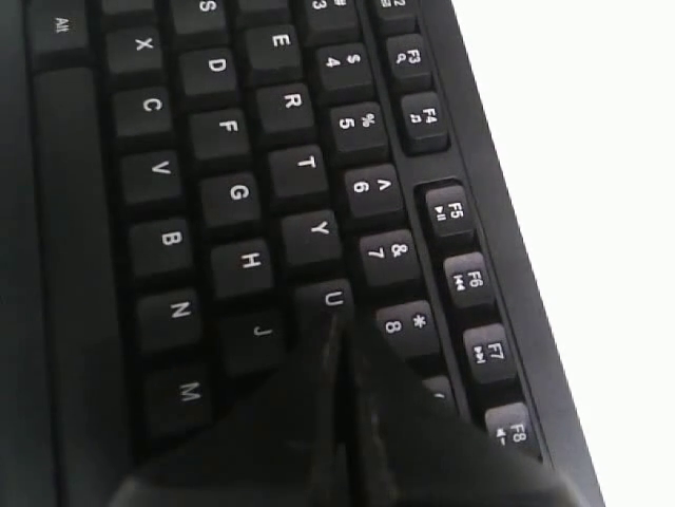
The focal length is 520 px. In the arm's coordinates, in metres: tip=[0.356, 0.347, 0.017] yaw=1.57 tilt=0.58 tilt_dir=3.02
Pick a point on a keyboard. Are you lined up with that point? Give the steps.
Keyboard: pixel (256, 166)
Spot straight below the gripper: (340, 376)
Error right in the picture ≈ -0.023 m
Error up in the picture ≈ 0.055 m
Picture right, in the arm's axes = (cos(yaw), sin(yaw)) = (cos(1.57), sin(1.57)) = (0.001, 1.000)
Picture up, in the arm's axes = (-sin(yaw), cos(yaw)) = (-1.000, 0.001)
Move = error right * picture right + error up * picture up = -0.023 * (0.001, 1.000) + 0.055 * (-1.000, 0.001) = (-0.055, -0.023) m
Goal = tip + move = (0.356, 0.347) + (-0.055, -0.023) = (0.301, 0.324) m
Length of the move = sqrt((-0.055)^2 + (-0.023)^2) = 0.060 m
Lined up (within 0.02 m)? 0.060 >= 0.02, so no
